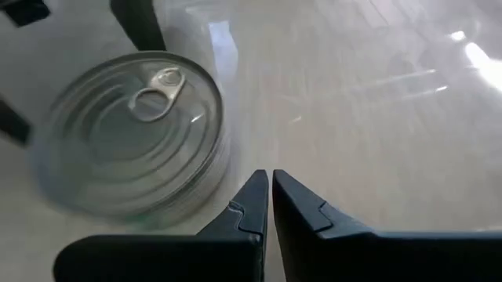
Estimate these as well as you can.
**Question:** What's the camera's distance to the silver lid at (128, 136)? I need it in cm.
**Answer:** 11.3

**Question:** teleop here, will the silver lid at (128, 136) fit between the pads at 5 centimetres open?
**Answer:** No

